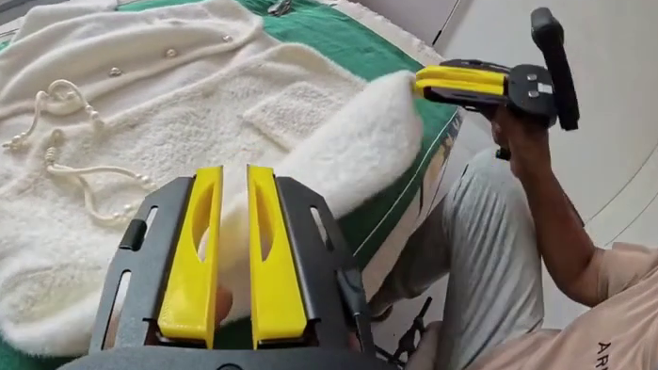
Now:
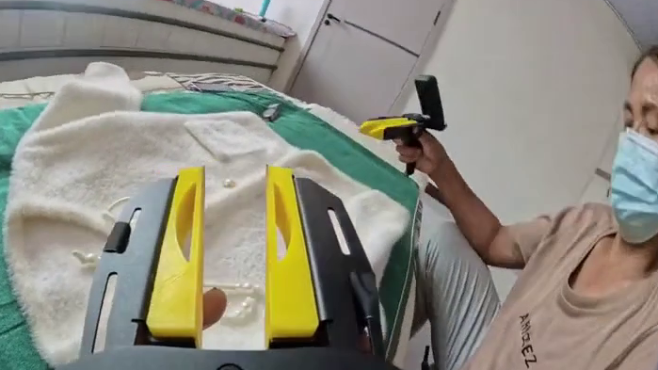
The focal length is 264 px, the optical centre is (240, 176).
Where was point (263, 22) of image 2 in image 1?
out of view
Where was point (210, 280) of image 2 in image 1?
[113, 171]
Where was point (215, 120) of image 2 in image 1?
[190, 15]
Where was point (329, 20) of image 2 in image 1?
out of view
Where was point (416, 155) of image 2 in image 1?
moved
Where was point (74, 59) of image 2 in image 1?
out of view
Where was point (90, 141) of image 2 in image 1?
[43, 55]
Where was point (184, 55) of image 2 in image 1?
out of view
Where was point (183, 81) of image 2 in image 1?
out of view
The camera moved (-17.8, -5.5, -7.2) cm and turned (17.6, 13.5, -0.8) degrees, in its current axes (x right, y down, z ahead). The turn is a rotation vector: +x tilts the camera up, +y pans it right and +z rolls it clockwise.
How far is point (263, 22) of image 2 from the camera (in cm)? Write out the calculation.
Match in image 1: out of view, so can't triangulate
Estimated depth ≈ 217.0 cm
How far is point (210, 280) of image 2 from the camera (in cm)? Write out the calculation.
Match in image 1: (113, 171)
Lens distortion: too large to triangulate
Estimated depth ≈ 31.2 cm
